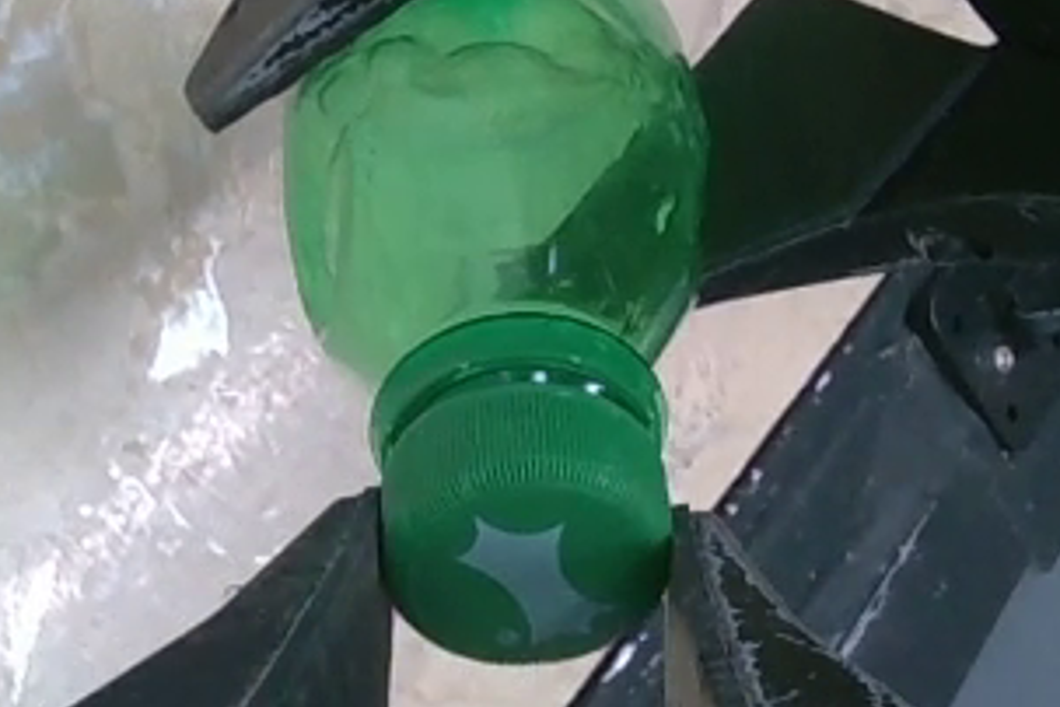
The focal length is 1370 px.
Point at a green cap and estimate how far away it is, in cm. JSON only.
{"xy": [519, 428], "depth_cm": 13.3}
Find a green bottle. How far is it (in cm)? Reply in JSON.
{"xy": [495, 162], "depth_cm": 16.4}
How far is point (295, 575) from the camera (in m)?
0.12
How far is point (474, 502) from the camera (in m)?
0.13
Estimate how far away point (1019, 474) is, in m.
0.48
